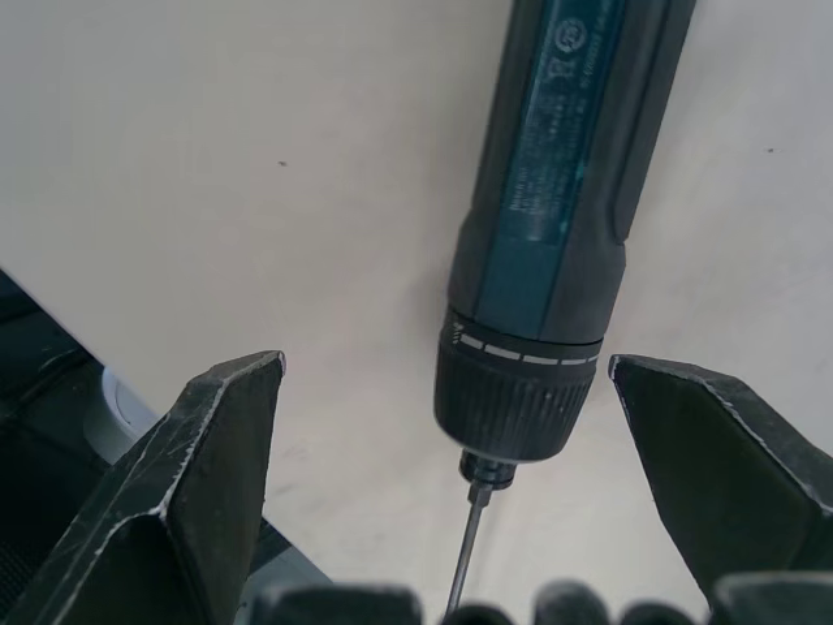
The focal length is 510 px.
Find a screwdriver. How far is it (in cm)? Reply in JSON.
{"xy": [588, 65], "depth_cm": 9.5}
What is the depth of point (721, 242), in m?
0.12
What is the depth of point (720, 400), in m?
0.07
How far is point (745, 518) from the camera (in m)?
0.07
